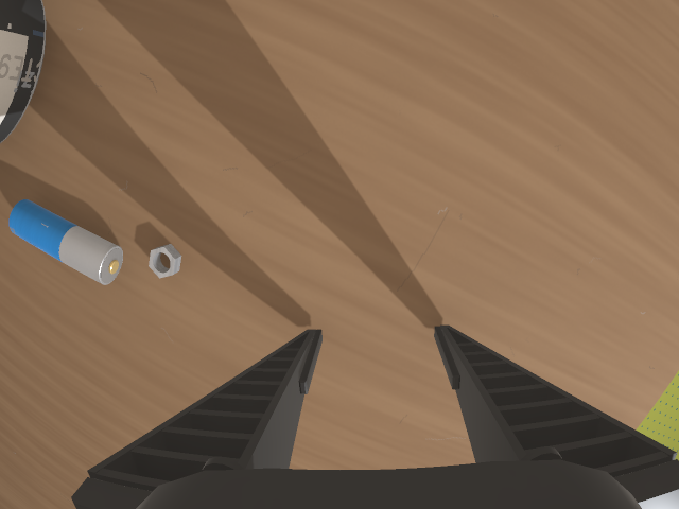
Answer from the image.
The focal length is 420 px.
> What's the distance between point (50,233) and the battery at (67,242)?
approx. 9 millimeters
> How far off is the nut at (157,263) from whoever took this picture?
approx. 131 millimeters
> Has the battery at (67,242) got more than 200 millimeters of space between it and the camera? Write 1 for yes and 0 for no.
0
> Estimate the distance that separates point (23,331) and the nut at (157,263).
approx. 92 millimeters
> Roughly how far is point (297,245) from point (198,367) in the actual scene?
approx. 60 millimeters
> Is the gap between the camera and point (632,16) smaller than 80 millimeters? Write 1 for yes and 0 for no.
0
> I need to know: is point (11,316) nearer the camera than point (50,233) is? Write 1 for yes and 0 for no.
0
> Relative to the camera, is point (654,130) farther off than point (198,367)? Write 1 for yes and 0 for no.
0
